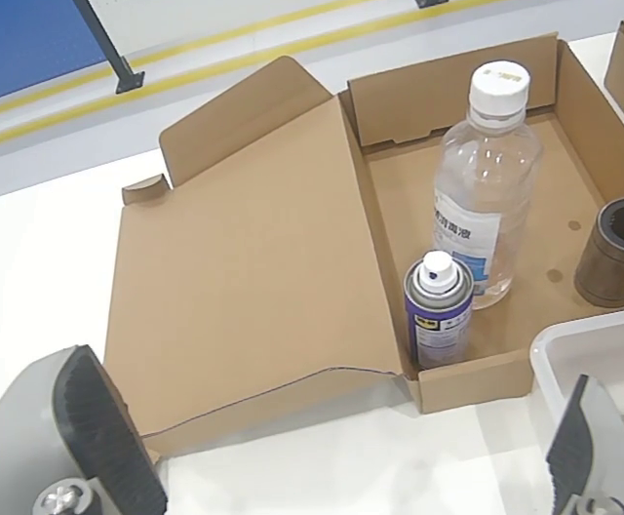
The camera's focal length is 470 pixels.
[request] I'd like to know which is nearer the camera: the surface at (298, 466) or the surface at (566, 260). Tell me briefly.
[reply] Should be the surface at (298, 466).
[request] Which has more distance from the camera: the surface at (573, 151) or the surface at (163, 38)? Tell me briefly.
[reply] Farther: the surface at (163, 38)
[request] From where the camera is, is the surface at (163, 54) the more distant one compared to the surface at (609, 325)? Write 1 for yes and 0 for no.
[reply] 1
[request] How far back from the lens is the surface at (418, 56)? [cm] Tell me briefly.
[reply] Approximately 213.4 centimeters.
[request] Could you tell me how far apart the surface at (163, 38) and the surface at (573, 151) really are? [cm] Tell me briefly.
[reply] 243.2 centimeters or so.
[request] How far are the surface at (609, 325) and the surface at (418, 56) from each other? [cm] Tell me briefly.
[reply] ~210.1 centimeters
